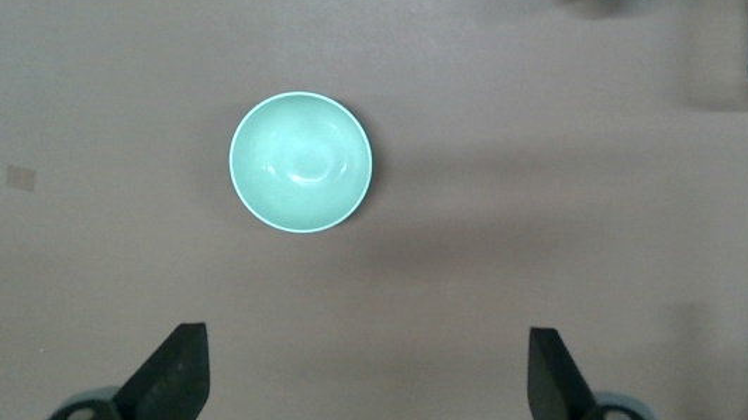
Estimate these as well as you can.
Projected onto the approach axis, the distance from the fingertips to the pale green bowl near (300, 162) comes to 0.40 m.
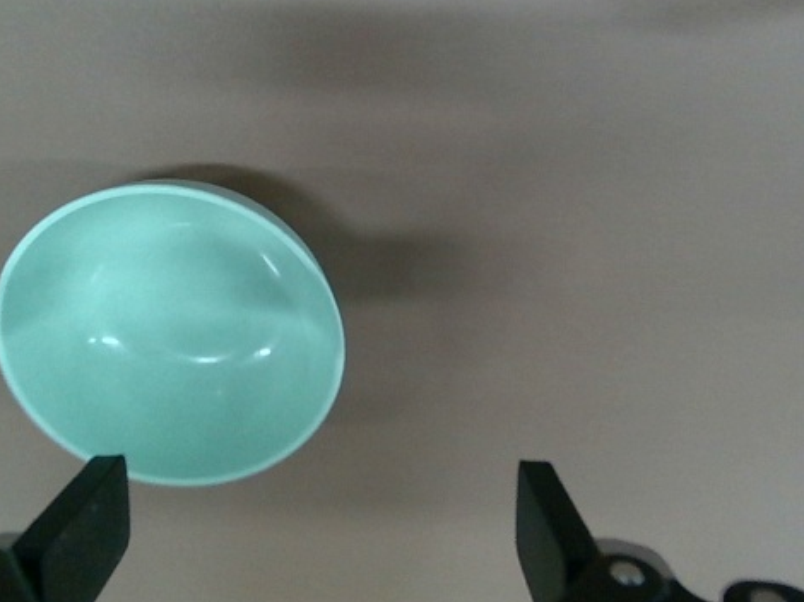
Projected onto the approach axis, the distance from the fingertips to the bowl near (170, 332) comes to 0.14 m.
